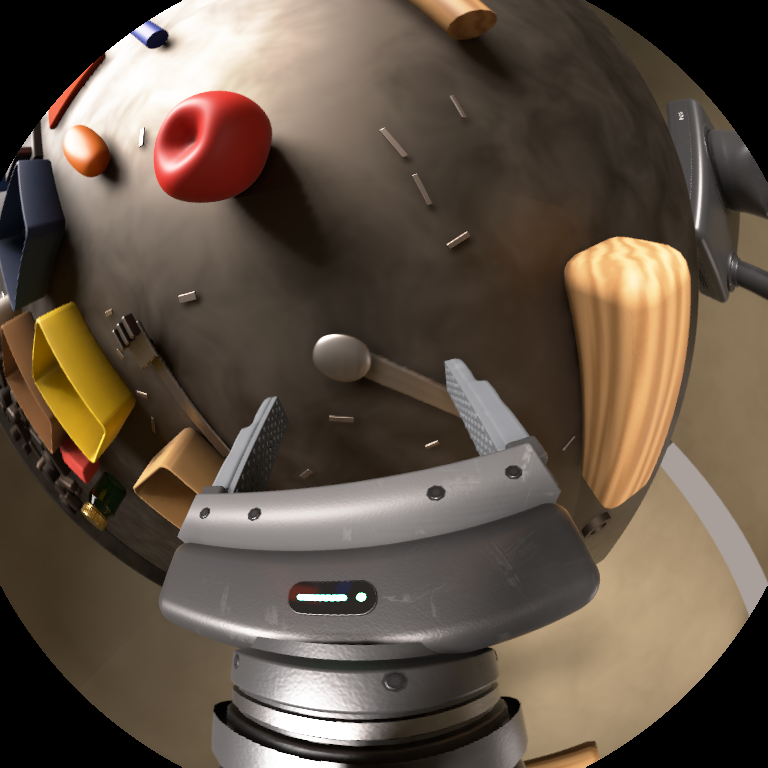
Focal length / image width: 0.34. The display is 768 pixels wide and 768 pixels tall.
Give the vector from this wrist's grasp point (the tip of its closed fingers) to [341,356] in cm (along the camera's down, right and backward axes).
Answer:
(-2.1, -1.1, 0.9)

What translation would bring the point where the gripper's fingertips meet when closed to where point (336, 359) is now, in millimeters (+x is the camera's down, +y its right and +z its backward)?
(-19, -14, 8)

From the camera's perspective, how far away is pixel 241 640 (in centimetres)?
3.0

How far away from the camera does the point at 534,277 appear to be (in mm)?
138

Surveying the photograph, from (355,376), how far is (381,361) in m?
0.018

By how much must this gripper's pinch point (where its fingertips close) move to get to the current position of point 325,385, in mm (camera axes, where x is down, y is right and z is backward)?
(-4, -25, -16)

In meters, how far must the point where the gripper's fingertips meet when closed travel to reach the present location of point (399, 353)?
0.034

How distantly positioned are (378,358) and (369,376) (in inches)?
0.52

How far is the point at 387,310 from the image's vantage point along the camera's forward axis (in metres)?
0.147

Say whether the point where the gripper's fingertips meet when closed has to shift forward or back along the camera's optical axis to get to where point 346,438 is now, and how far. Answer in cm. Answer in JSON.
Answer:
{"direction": "forward", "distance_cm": 4.0}

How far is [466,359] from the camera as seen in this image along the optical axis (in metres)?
0.165

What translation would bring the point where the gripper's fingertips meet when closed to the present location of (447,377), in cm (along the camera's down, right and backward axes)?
(-0.9, 4.9, 0.8)

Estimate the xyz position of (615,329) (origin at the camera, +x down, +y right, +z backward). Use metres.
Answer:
(-0.029, 0.124, -0.099)

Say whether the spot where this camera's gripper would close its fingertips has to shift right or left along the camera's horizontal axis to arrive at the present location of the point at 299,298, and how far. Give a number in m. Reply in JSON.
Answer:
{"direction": "left", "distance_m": 0.035}

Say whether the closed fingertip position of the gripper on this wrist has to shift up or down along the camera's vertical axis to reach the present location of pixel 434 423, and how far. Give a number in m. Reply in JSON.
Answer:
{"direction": "down", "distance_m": 0.024}

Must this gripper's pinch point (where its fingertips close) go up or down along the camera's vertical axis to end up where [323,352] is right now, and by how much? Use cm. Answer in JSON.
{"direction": "up", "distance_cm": 2.3}

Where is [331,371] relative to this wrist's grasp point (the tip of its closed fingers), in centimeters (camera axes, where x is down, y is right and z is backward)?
(-1.3, -1.7, 0.4)

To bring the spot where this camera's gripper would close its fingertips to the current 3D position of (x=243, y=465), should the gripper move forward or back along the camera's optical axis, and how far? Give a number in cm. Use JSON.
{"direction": "back", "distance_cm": 5.4}

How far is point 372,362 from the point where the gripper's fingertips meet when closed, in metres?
0.020

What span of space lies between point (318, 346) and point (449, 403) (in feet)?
0.309
